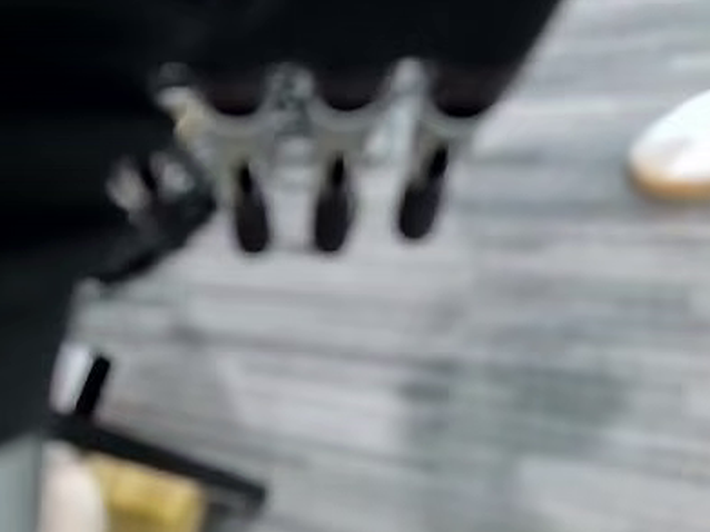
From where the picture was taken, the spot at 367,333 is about 717 millimeters away.
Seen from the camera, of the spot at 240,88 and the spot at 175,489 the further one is the spot at 175,489.
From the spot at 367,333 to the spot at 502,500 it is 250 millimeters.
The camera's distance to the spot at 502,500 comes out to 577 millimeters.
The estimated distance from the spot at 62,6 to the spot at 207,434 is 729 millimeters.
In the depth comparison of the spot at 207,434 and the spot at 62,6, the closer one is the spot at 62,6.
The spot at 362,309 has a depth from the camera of 736 millimeters.
